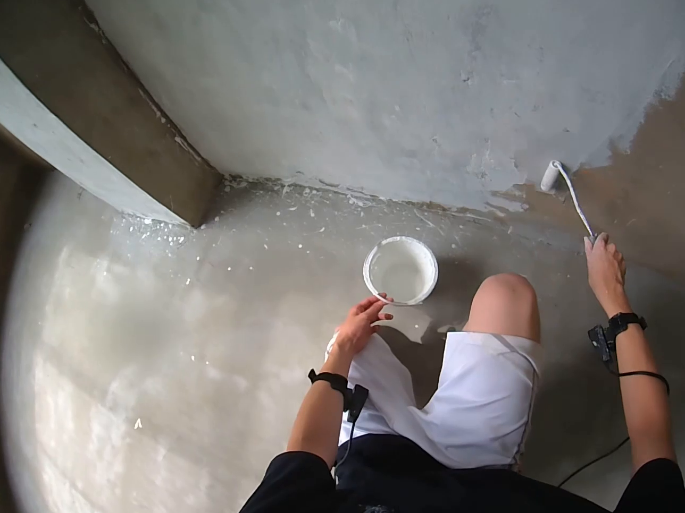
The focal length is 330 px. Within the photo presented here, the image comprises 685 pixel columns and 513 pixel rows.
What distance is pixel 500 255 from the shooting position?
95.1cm

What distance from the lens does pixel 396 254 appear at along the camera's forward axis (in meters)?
0.873

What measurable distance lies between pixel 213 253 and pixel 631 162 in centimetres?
122.3

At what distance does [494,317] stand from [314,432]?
312 mm

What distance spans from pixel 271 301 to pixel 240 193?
430 millimetres

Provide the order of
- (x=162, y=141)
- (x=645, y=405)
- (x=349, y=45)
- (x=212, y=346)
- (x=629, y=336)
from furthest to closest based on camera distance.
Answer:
(x=212, y=346)
(x=162, y=141)
(x=349, y=45)
(x=629, y=336)
(x=645, y=405)

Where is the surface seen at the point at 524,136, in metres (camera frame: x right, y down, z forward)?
(0.358, -0.253, 0.556)

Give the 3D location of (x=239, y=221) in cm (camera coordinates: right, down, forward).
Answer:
(-36.3, -12.4, 110.9)

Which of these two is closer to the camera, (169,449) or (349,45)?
(349,45)

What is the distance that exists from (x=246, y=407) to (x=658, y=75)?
1.239m

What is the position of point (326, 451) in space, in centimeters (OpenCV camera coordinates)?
(-3.2, 27.6, 40.8)

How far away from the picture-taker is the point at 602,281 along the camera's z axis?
447 mm

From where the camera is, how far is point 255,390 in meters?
0.893

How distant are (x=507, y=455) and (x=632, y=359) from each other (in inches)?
10.16

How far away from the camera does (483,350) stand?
0.422m

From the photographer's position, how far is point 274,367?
910 mm

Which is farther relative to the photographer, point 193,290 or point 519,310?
point 193,290

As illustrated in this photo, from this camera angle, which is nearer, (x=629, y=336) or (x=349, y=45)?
(x=629, y=336)

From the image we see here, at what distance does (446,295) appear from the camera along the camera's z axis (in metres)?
0.943

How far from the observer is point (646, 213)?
56.7cm

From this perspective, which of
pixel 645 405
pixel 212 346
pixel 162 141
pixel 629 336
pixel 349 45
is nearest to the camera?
pixel 645 405

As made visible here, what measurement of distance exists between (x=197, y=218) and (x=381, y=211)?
26.40 inches

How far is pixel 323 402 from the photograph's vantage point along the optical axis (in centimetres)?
49.2
